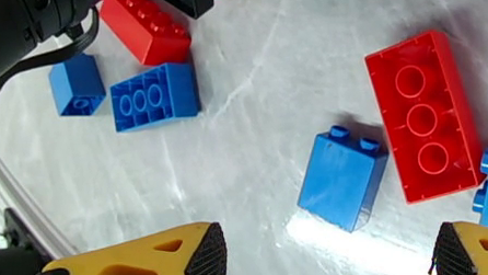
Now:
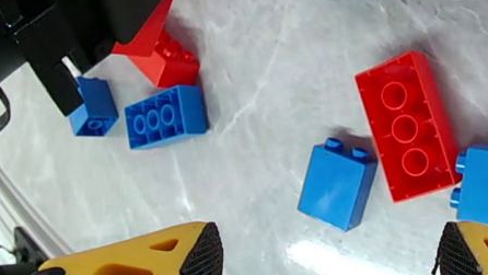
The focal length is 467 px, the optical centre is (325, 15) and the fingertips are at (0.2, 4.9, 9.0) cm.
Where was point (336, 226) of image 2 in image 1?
[341, 224]
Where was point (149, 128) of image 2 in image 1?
[136, 110]
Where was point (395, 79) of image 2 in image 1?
[412, 62]
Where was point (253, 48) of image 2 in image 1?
[249, 22]
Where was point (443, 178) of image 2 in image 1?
[465, 177]
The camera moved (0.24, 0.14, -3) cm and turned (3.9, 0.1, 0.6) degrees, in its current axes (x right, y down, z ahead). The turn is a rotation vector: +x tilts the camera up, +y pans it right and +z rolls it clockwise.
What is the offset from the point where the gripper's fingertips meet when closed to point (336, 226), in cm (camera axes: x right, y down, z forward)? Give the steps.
Same point in image 1: (341, 224)
Lens distortion: small
With the camera's turn undone = (341, 224) rotated by (-3.9, -0.1, -0.6) degrees = (343, 263)
Disparity in y = 263 − 226 = 37 px
Pixels from centre = 263 − 15 = 248 px
Depth = (focal length × move down − pixels from centre × move ahead) ÷ disparity = (467 × 0.14 − 248 × (-3)) ÷ 37 = (65.38 − (-744)) ÷ 37 = 809.38 ÷ 37 = 21.9 cm
Right of the camera ≈ 0.5 cm
Down from the camera ≈ 10.7 cm
From the fingertips = (right, down, depth) − fingertips = (0.5, 10.7, 21.9) − (0.2, 4.9, 9.0) = (0.3, 5.8, 12.9) cm
If I closed now, would that point be between the fingertips? no
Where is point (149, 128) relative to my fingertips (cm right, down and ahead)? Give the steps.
Same point in image 1: (136, 110)
Lens distortion: too large to triangulate
Estimated depth ≈ 29.2 cm
Right of the camera ≈ -12.0 cm
Down from the camera ≈ 7.7 cm
From the fingertips = (right, down, depth) − fingertips = (-12.0, 7.7, 29.2) − (0.2, 4.9, 9.0) = (-12.2, 2.8, 20.2) cm
If I closed now, would that point be between the fingertips? no
